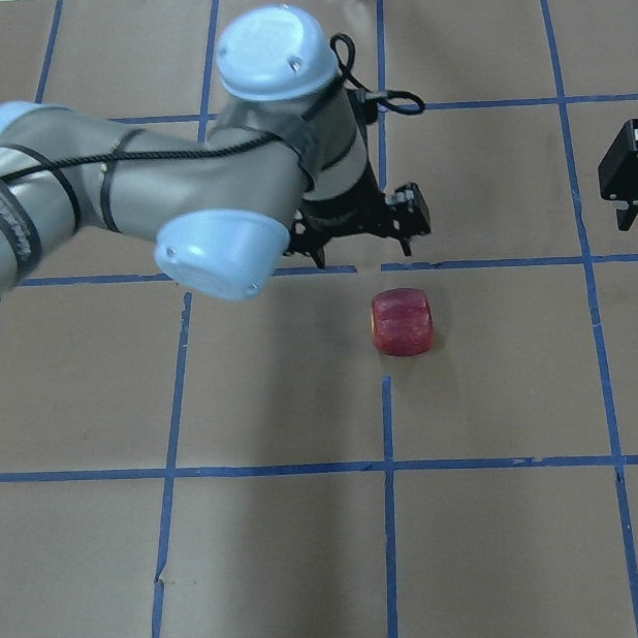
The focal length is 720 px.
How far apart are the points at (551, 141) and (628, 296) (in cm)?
23.0
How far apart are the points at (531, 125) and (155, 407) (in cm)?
59.1
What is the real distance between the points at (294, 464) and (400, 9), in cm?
65.9
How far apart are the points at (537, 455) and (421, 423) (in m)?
0.129
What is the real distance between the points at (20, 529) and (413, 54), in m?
0.772
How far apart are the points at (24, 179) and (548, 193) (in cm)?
64.9
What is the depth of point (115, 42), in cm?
105.6
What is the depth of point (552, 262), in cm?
87.3
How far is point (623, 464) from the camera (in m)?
0.772
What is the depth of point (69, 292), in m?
0.894
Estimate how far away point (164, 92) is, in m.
1.019
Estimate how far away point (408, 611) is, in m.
0.720
